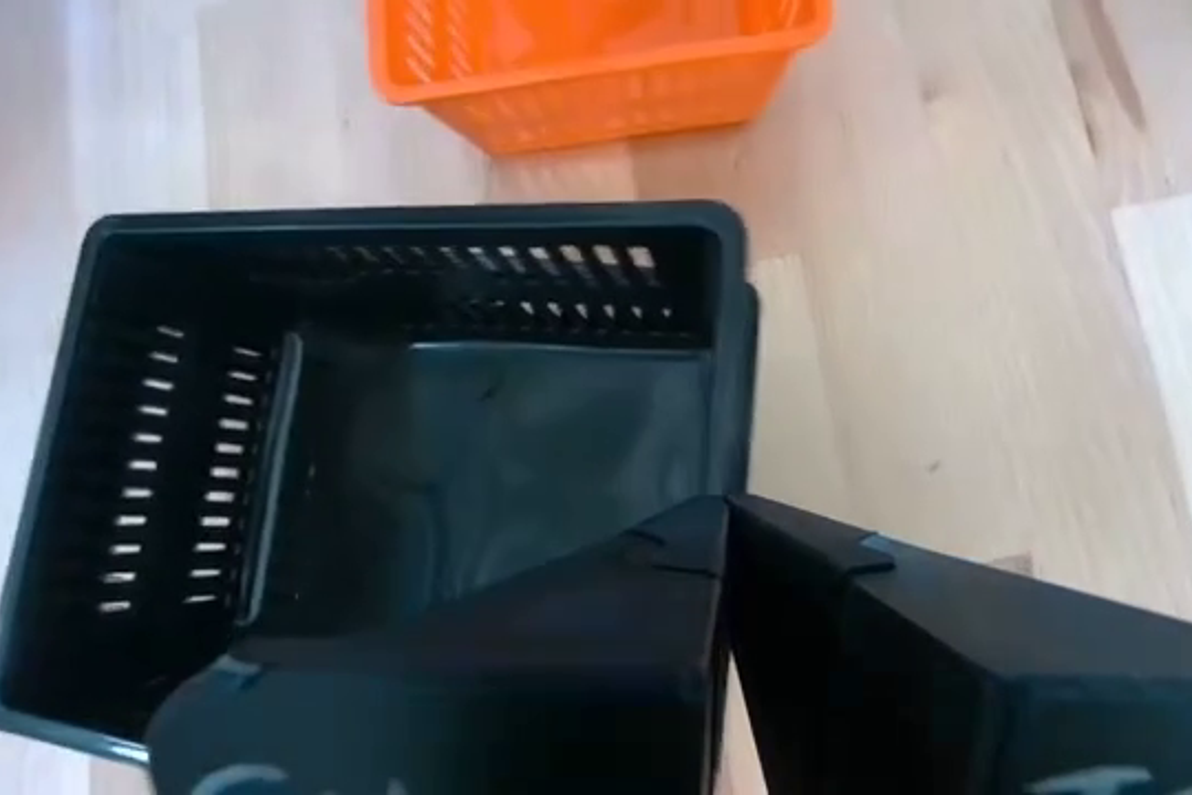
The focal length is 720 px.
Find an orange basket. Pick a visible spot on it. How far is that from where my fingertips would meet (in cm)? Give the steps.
Where the fingertips would meet: pixel (723, 530), depth ≈ 11.0 cm
Orange basket: pixel (541, 73), depth ≈ 18.6 cm
Ahead = object depth - fingertip depth = 18.6 - 11.0 = 7.6 cm
Right of the fingertips ≈ -4.0 cm
Down from the fingertips ≈ -10.6 cm
Straight-line distance = √(ahead² + right² + down²) = √(7.6² + (-4.0)² + (-10.6)²) = 13.6 cm
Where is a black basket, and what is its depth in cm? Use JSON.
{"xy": [382, 398], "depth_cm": 24.0}
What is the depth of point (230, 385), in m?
0.229
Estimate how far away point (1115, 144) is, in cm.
22.7
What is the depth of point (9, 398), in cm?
25.1
